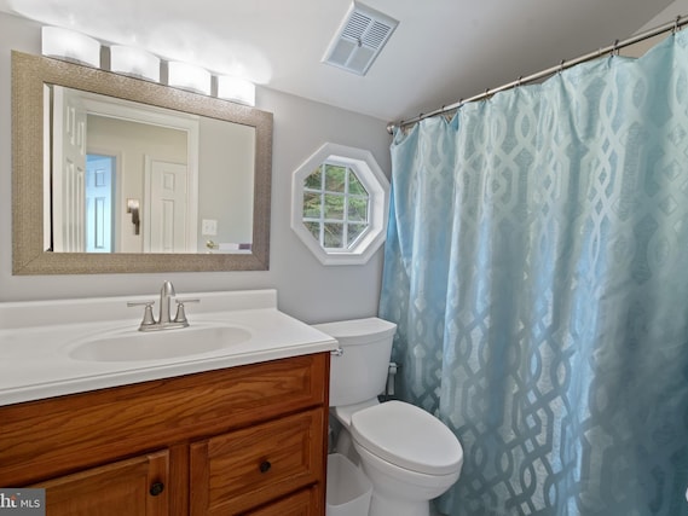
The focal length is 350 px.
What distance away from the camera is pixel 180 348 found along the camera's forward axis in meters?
1.31

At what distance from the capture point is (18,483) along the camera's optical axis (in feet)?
2.59

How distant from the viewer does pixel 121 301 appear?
1321 millimetres

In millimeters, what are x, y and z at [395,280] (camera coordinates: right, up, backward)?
(302, -134, -1998)

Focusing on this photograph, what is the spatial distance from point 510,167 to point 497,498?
4.52ft

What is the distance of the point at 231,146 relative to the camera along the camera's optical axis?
1550 mm

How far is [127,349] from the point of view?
1.21 metres

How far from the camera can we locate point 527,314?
1366 mm

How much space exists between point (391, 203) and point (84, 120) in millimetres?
1461

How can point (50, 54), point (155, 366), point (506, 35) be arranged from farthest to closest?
point (506, 35), point (50, 54), point (155, 366)

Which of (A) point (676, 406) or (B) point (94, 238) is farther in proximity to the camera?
(B) point (94, 238)

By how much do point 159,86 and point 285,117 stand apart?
0.54m

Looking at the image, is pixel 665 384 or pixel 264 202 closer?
pixel 665 384

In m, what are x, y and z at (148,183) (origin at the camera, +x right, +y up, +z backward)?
(-0.78, 0.30, -1.40)

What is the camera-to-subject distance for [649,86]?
104 centimetres

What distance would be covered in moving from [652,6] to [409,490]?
2141mm

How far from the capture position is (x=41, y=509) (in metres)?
0.81

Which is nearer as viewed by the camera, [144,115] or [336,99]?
[144,115]

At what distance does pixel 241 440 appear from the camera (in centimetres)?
105

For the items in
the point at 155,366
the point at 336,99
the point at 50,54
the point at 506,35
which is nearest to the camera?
the point at 155,366

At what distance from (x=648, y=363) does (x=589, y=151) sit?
0.71 meters

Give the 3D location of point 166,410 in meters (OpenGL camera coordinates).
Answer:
(-0.48, -0.41, -0.94)

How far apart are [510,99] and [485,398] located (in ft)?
4.11
